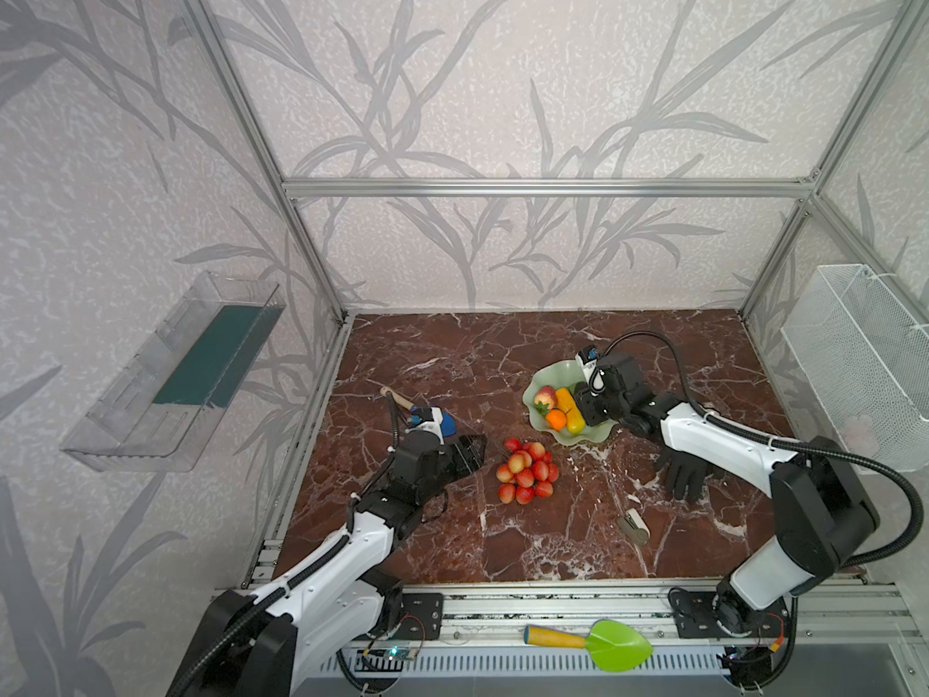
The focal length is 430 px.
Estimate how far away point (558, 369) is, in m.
1.044
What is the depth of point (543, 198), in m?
1.011
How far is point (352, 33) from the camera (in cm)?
75.5
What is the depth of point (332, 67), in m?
0.795
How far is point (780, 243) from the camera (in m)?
1.079
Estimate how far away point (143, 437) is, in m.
0.622
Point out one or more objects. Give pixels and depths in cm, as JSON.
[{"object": "orange tangerine", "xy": [555, 419], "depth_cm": 97.5}, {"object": "green toy shovel", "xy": [613, 646], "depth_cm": 72.5}]
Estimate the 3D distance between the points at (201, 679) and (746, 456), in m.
0.615
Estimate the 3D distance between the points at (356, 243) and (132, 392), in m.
0.593
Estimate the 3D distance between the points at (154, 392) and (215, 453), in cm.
18.7
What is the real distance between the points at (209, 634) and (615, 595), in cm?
63.2
